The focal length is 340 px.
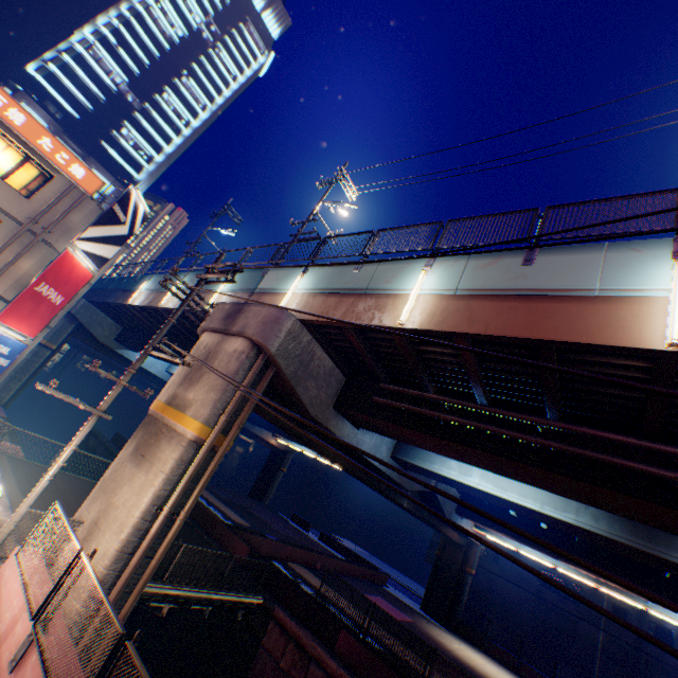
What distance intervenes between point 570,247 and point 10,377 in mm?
35360

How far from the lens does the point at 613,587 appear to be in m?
21.5

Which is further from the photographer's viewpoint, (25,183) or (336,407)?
(25,183)

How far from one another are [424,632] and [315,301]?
24563mm

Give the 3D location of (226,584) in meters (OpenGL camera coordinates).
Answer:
(-4.42, -9.60, -13.27)

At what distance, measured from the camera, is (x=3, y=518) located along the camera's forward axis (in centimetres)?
1000

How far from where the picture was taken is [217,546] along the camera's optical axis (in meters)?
17.6

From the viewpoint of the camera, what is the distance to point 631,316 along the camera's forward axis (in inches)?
237

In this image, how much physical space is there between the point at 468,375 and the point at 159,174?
49.5 metres

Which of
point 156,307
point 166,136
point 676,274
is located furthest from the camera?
point 166,136

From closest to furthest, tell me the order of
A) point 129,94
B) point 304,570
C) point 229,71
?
point 304,570 < point 129,94 < point 229,71

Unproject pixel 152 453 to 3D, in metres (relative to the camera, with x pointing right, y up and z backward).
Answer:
(-5.40, -3.32, -9.79)

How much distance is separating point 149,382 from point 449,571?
43689 millimetres

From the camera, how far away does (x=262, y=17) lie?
173 ft

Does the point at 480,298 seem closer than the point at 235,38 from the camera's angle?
Yes

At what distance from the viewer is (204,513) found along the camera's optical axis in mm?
19812

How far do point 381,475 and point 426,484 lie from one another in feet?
53.8

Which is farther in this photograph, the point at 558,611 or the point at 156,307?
the point at 558,611

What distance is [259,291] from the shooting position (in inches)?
542

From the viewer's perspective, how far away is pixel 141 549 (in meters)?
8.42

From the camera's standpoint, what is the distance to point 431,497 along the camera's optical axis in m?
21.7

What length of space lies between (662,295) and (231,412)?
10101mm

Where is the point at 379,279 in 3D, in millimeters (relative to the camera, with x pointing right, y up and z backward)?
(1229, 1804, -10219)
